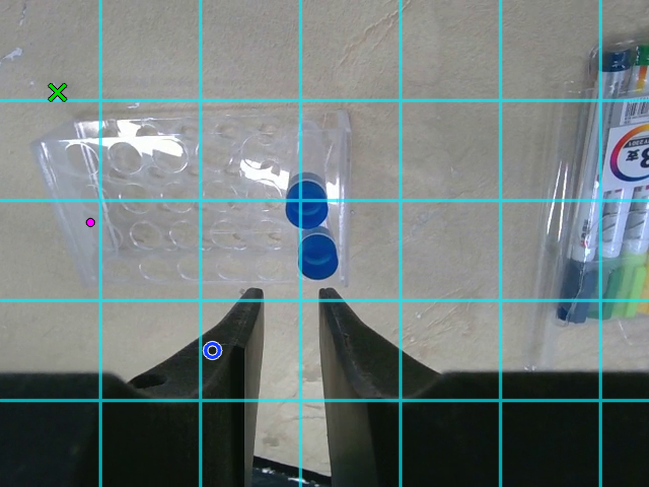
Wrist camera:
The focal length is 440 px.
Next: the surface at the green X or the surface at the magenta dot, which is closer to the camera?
The surface at the green X
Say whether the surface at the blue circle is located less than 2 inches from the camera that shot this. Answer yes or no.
No
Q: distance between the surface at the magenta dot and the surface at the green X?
Approximately 2.7 inches
